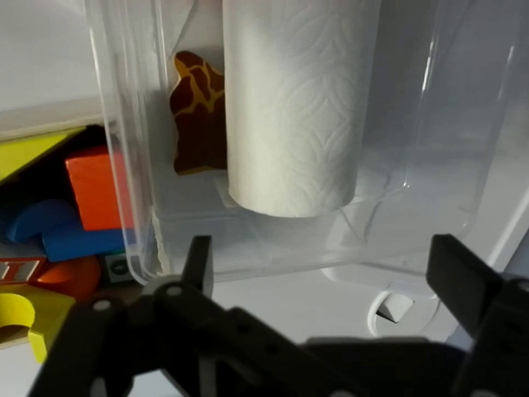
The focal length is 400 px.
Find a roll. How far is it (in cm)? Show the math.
Location: (298, 110)
Opposite edges: (226, 108), (366, 108)
Apparent size = 366 − 226 = 140 px
Real size ≈ 7.6 cm
Depth = focal length × real size / apparent size = 400 × 7.6 / 140 = 21.7 cm
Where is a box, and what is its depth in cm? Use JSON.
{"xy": [392, 137], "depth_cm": 32.8}
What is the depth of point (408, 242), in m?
0.370
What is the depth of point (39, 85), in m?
0.251
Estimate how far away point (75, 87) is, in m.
0.256
